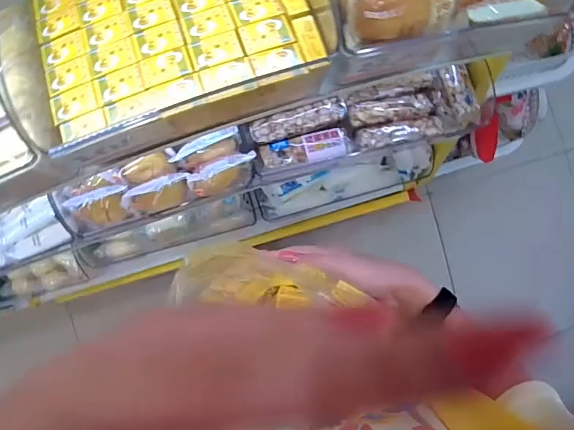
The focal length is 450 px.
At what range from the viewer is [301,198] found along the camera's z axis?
811mm

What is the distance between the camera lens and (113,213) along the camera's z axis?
0.52 m

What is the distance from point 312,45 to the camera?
333mm

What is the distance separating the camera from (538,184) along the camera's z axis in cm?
136.5

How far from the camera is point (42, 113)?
32.8 centimetres

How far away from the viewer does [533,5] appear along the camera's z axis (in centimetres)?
34.7

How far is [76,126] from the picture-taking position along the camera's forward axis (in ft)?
1.09

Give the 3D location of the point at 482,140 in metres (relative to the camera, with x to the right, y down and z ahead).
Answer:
(0.357, -0.137, 0.753)

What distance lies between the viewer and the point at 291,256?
1.403 feet

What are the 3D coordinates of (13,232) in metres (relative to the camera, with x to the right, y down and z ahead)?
(-0.364, 0.018, 0.524)

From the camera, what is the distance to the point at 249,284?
37.7cm
